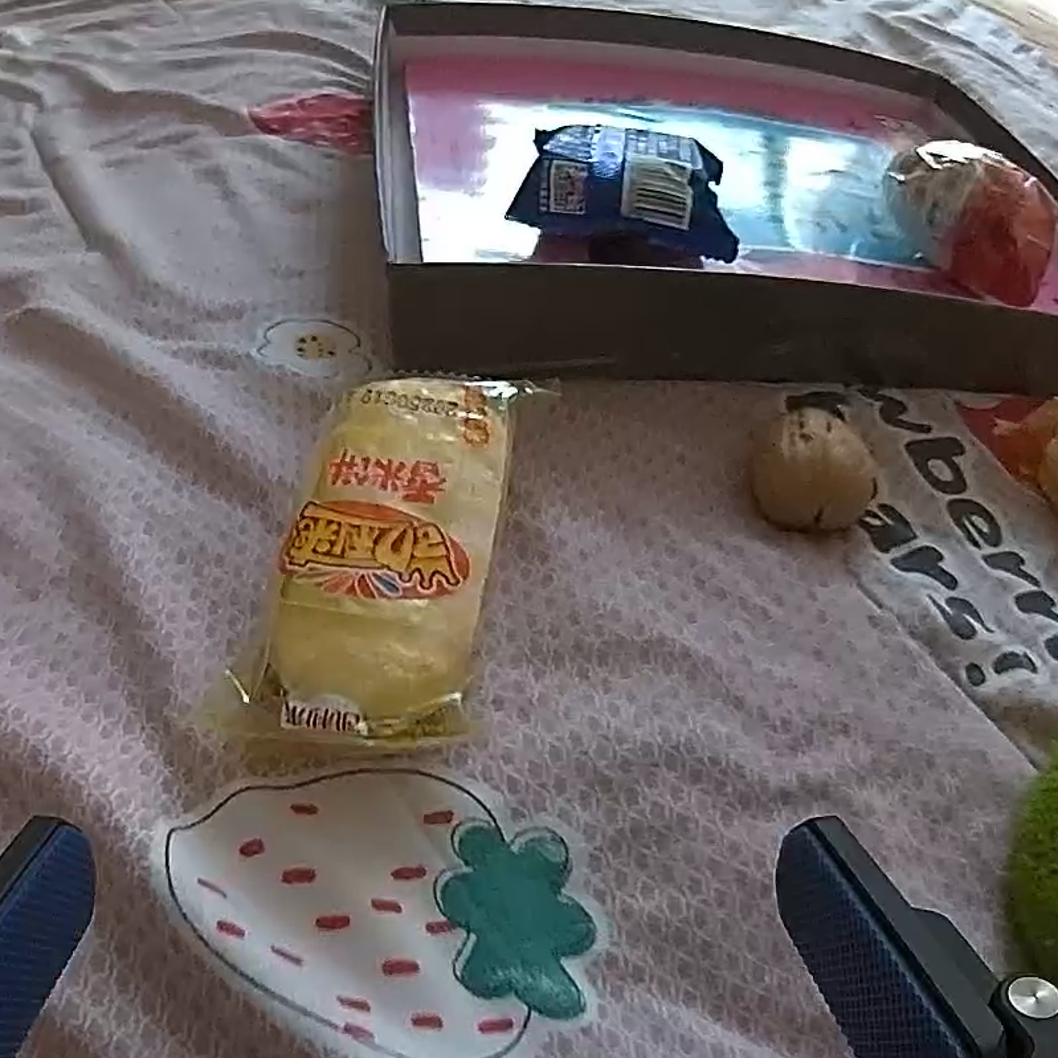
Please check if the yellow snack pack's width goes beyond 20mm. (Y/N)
Y
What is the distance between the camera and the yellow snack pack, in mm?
148mm
